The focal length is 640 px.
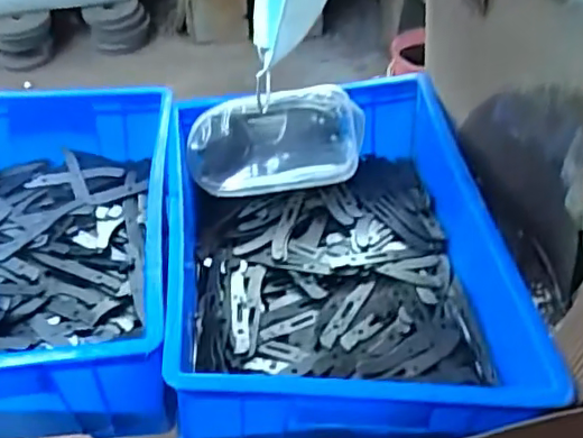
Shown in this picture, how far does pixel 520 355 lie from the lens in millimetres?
562

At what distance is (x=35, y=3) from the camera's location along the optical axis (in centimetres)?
205.8

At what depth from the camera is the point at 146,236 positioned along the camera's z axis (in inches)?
28.71

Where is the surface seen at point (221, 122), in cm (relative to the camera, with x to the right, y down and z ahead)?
(-8.2, -11.0, 74.0)

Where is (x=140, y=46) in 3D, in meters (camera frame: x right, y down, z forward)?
(-0.513, -0.584, 2.152)

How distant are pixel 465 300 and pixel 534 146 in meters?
0.16

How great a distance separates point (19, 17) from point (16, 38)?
0.232 ft

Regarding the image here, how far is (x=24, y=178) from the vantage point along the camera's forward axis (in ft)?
2.54

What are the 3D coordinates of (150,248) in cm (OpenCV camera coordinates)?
(-16.1, 3.4, 72.1)

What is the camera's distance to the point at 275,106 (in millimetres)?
745

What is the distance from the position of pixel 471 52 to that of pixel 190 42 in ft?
5.33

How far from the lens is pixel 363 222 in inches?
28.14

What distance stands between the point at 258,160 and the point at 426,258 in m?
0.22

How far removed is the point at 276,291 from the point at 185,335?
0.11m

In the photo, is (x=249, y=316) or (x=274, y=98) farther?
(x=274, y=98)

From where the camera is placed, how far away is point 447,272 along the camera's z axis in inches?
26.53

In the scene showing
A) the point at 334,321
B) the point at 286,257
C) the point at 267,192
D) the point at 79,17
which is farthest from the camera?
the point at 79,17

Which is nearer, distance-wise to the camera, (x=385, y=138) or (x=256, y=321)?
(x=256, y=321)

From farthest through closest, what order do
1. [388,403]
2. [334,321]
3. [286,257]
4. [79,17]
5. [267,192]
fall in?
1. [79,17]
2. [267,192]
3. [286,257]
4. [334,321]
5. [388,403]

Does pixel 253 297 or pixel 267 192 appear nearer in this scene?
pixel 253 297

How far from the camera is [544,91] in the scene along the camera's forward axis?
567mm

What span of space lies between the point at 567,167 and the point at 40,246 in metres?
0.53

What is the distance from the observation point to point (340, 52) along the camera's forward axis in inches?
85.67
